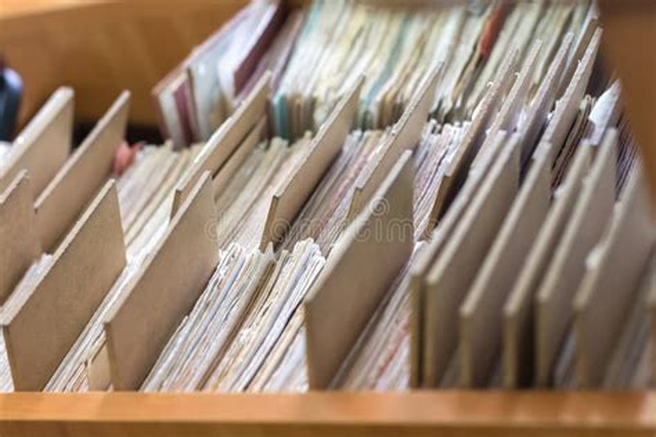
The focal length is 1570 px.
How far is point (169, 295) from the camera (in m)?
1.478
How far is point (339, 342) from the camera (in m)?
1.377
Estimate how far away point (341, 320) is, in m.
1.366
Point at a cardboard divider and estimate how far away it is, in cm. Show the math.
Position in the image: (438, 249)
Endpoints: (410, 382), (493, 141)
Span in pixels = √((493 − 410)² + (382 − 141)²) = 255 px
Real span ≈ 21.5 cm
Depth = focal length × real span ÷ span in pixels = 1570 × 21.5 ÷ 255 = 132.4 cm
